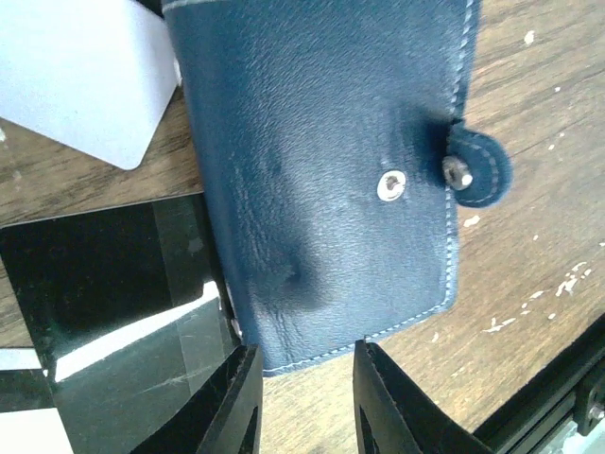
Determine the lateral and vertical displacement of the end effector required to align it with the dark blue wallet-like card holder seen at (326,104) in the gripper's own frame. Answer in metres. right: 0.004m; up: 0.061m
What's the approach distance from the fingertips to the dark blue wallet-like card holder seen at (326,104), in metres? approximately 0.023m
